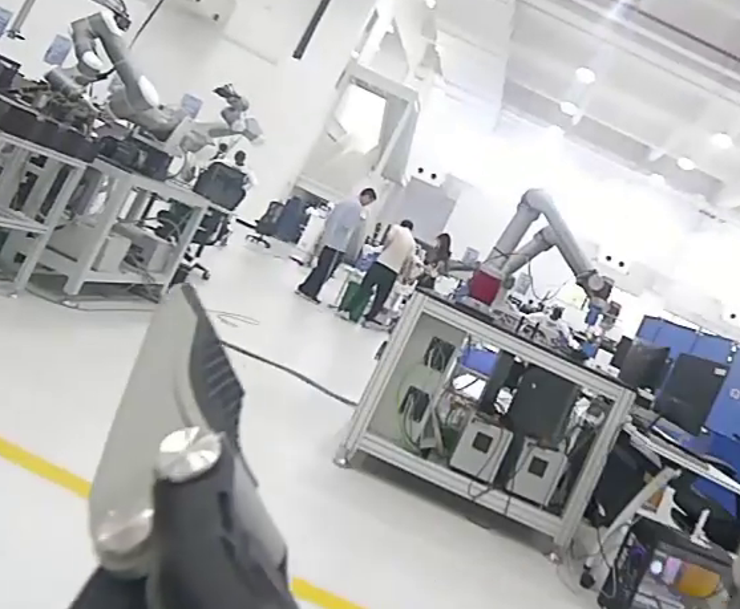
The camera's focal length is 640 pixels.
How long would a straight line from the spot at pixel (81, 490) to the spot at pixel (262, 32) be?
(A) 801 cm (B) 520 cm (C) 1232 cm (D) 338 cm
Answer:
(B) 520 cm
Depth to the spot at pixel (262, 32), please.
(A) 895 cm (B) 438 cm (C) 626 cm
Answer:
(C) 626 cm
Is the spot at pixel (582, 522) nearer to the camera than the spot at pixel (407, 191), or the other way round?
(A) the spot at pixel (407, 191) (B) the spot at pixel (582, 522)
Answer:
(B) the spot at pixel (582, 522)
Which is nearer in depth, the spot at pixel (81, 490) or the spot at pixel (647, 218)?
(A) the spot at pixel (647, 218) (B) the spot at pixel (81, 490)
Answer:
(B) the spot at pixel (81, 490)
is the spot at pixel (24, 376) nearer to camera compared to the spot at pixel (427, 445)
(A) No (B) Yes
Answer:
(B) Yes
